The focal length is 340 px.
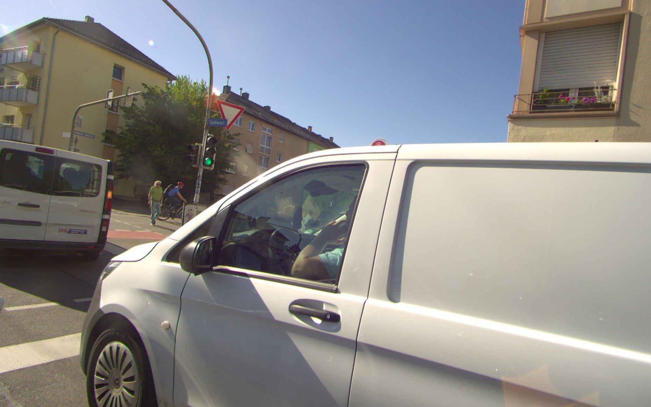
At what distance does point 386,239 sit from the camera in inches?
64.2

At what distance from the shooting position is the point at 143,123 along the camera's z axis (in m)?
27.3

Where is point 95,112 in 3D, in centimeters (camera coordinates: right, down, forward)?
(-1906, -727, 2877)

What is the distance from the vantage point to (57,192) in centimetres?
572

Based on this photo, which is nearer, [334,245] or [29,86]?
[334,245]

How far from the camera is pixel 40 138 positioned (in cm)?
2586

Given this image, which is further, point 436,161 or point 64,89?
point 64,89

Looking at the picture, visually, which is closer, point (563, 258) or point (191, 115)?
point (563, 258)

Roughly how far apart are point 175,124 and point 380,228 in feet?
92.5

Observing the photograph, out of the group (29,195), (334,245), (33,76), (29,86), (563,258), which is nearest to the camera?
(563,258)

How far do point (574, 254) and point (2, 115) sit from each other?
41248 mm

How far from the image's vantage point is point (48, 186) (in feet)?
18.5

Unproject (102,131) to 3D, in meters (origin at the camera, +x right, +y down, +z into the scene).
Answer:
(-18.84, -5.85, 29.31)

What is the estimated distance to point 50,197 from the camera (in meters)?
5.66

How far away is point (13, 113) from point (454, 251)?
3813cm

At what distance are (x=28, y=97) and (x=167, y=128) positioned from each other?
9781mm

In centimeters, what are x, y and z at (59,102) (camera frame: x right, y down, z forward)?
(-2038, -745, 2668)

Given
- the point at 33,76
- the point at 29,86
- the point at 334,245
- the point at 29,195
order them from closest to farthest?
the point at 334,245 < the point at 29,195 < the point at 33,76 < the point at 29,86

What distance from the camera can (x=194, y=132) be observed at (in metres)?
26.3

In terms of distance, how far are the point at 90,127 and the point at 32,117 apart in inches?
143

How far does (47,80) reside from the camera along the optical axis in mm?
25983

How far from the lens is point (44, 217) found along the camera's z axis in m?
5.61

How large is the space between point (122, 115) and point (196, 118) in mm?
7426
